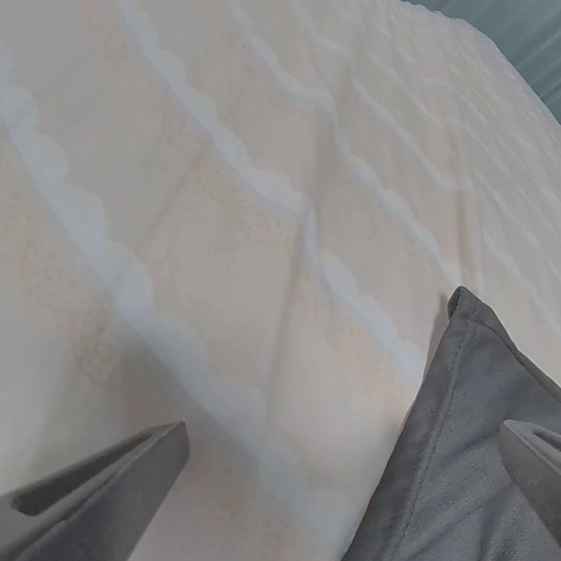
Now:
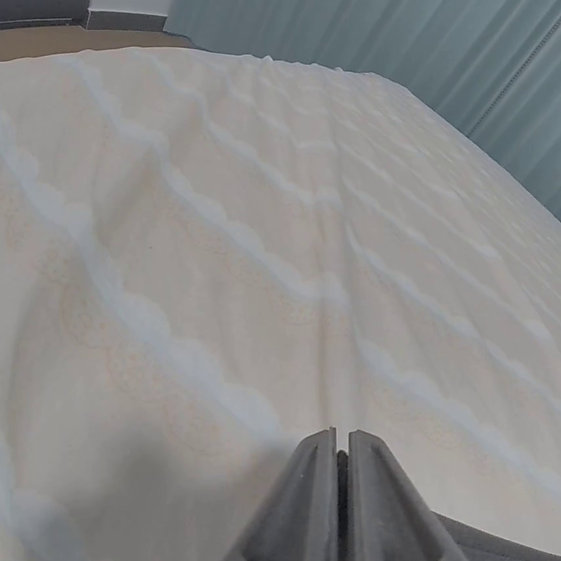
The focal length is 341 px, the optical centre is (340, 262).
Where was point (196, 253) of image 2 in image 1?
[383, 140]
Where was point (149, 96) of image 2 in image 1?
[327, 18]
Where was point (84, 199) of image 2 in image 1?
[318, 86]
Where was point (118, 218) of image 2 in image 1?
[340, 105]
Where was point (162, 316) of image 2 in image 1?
[375, 172]
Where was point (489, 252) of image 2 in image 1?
[551, 198]
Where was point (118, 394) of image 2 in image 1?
[362, 207]
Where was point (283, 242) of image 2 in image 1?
[428, 147]
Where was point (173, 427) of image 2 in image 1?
[391, 233]
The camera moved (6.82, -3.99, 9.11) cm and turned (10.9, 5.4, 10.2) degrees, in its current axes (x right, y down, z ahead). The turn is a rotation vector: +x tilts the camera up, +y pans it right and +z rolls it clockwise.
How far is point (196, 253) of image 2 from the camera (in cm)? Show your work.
In image 1: (383, 140)
Lens distortion: too large to triangulate
Depth by eye ~ 16.2 cm
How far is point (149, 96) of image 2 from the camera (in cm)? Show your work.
In image 1: (327, 18)
Lens distortion: too large to triangulate
Depth by eye ~ 21.9 cm
